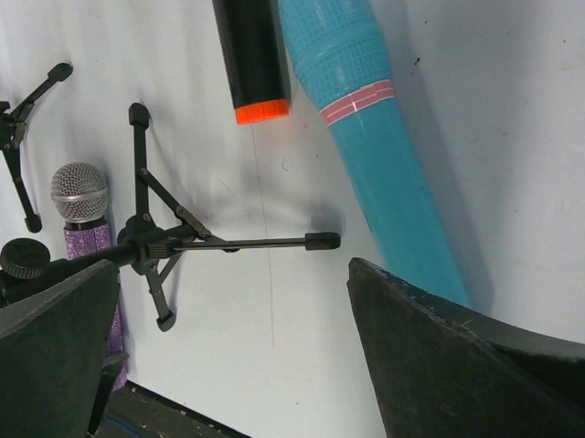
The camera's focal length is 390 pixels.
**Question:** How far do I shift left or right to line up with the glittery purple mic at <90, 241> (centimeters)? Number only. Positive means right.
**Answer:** -13.3

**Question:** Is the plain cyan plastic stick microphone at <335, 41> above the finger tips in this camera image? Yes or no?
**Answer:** Yes

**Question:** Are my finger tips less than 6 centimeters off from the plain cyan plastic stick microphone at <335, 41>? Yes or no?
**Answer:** No

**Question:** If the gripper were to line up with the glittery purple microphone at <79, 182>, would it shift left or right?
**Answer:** left

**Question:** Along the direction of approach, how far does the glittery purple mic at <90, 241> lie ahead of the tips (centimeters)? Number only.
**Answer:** 13.3

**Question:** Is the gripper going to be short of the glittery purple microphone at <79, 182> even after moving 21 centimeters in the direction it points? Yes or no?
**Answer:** No

